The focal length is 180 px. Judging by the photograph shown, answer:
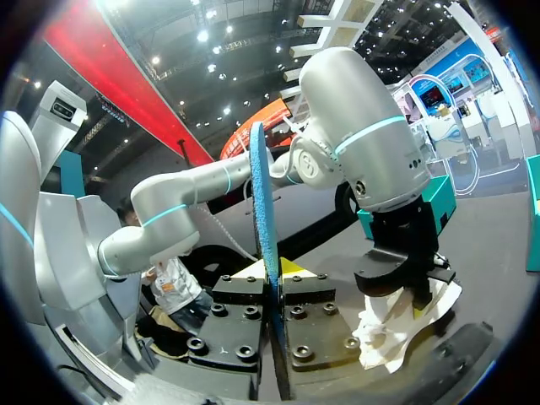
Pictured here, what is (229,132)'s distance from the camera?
6999 mm

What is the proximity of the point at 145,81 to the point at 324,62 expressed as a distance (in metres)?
6.15

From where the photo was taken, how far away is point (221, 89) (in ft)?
17.49

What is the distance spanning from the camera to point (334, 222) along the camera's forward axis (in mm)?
2767

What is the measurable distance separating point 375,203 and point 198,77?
20.539 ft

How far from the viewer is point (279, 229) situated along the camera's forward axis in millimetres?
2690

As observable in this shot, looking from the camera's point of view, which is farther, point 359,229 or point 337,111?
point 359,229

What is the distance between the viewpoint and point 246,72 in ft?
16.72

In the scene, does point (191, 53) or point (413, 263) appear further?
point (191, 53)

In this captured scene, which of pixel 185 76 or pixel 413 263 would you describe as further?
pixel 185 76

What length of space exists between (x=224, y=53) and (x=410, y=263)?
6188 millimetres

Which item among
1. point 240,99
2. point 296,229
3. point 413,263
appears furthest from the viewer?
point 240,99

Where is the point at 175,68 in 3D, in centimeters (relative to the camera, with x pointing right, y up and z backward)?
(-297.5, 381.9, -384.1)

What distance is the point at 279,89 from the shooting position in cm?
646.8

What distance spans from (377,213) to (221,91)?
21.803 feet

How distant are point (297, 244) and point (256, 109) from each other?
606.2 centimetres

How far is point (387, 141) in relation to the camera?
0.445ft

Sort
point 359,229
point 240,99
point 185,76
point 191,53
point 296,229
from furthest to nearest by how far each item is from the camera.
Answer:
point 240,99
point 185,76
point 191,53
point 296,229
point 359,229

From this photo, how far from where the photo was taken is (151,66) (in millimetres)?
3356

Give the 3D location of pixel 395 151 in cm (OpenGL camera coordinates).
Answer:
(11.2, 4.0, -13.4)

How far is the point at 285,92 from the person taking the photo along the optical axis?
21.440 ft

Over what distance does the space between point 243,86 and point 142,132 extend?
398.3cm

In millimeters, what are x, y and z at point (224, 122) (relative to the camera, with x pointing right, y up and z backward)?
(-2018, 2902, -6669)
